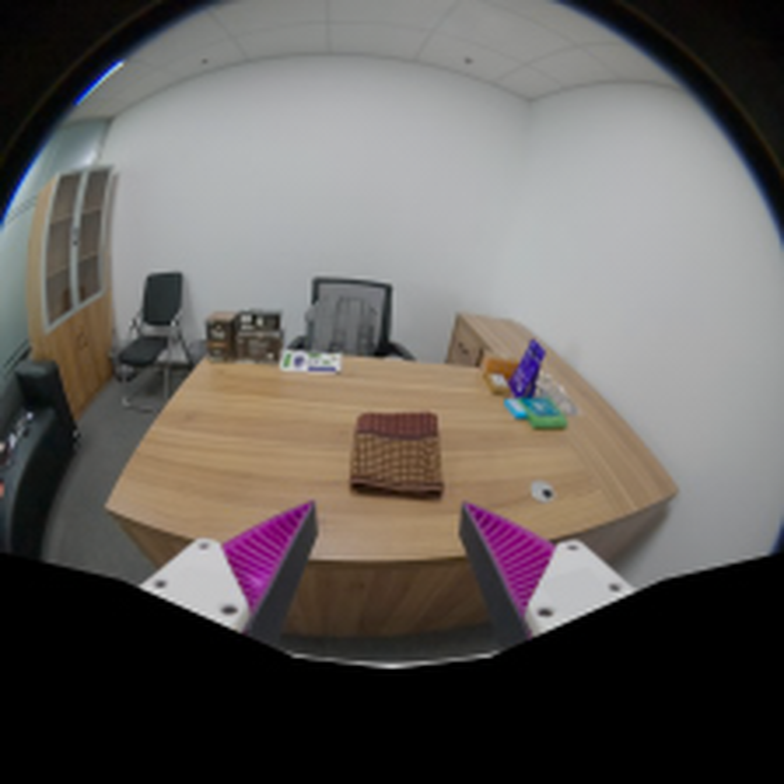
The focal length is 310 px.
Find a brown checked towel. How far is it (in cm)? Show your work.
Location: (397, 453)
Opposite edges: (355, 455), (439, 455)
Size in pixels = 439 - 355 = 84 px
Real size ≈ 17.1 cm
Distance from the camera = focal length * real size / size in pixels = 310 * 17.1 / 84 = 63.1 cm
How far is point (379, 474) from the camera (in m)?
0.57
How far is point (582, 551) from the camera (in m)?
0.09
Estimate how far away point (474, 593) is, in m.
0.61
